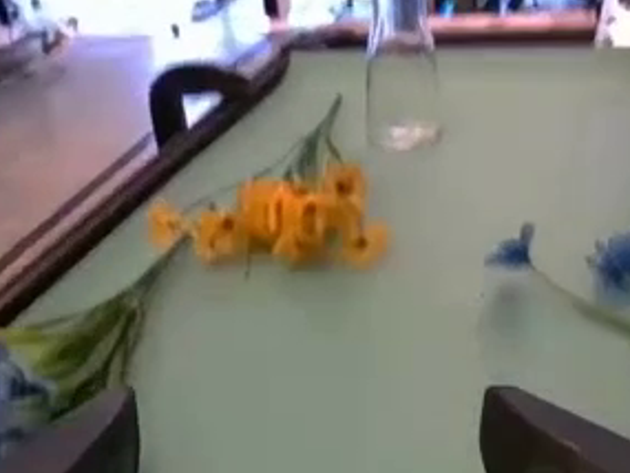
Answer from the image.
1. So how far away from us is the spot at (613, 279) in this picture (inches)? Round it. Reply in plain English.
The spot at (613, 279) lies at roughly 15in from the camera.
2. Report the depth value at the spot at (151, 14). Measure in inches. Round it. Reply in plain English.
The image puts the spot at (151, 14) at a depth of 171in.
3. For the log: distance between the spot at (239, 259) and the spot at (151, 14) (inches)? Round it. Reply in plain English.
The vector from the spot at (239, 259) to the spot at (151, 14) has a length of 167in.
